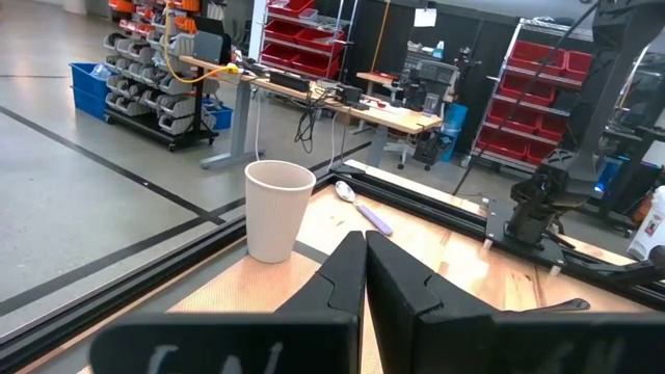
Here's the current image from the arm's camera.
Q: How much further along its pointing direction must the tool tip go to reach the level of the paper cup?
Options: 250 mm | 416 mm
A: 250 mm
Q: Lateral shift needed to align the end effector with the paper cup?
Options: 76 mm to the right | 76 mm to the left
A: 76 mm to the left
